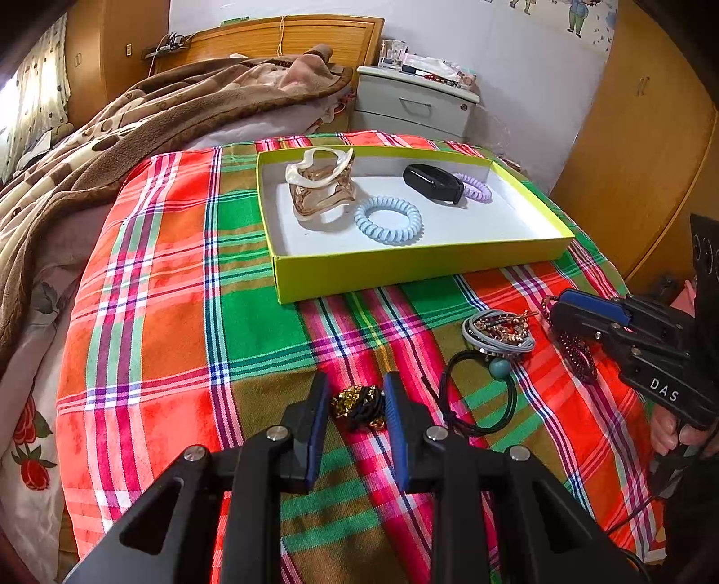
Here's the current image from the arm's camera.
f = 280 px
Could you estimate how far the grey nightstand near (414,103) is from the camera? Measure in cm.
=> Depth: 70.0 centimeters.
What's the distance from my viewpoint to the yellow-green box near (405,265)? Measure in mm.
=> It's roughly 157 millimeters from the lens.
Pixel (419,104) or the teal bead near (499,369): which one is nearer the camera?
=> The teal bead near (499,369) sits closer.
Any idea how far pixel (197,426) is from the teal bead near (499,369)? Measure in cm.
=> They're about 15.9 centimeters apart.
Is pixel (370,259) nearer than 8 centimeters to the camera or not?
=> No.
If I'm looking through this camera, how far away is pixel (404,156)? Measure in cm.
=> Estimated at 25.5 centimeters.
